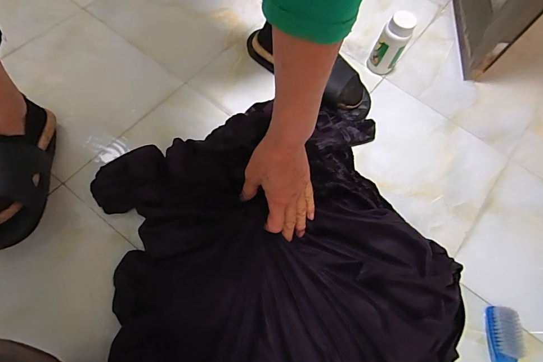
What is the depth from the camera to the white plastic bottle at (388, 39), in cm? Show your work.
Opposite edges: (408, 11), (374, 74)
True span across the line of sight ≈ 14.3 cm
Span in pixels = √((408 - 374)² + (74 - 11)²) = 72 px
Focal length ≈ 320 px
Distance from the camera = focal length · true span / span in pixels = 320 · 14.3 / 72 = 63.6 cm
